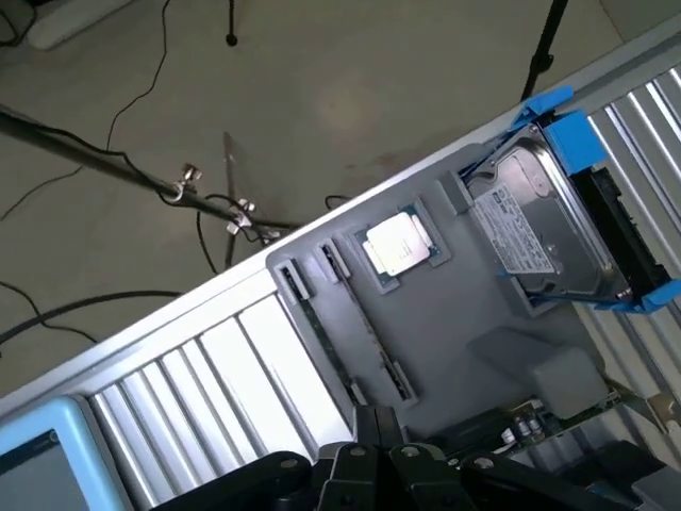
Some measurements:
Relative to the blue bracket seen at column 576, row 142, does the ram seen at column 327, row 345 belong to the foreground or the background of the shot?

the background

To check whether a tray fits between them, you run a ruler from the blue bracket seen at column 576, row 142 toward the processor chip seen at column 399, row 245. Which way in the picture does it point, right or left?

left

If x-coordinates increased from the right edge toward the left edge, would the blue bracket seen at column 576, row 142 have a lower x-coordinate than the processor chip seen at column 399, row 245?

yes

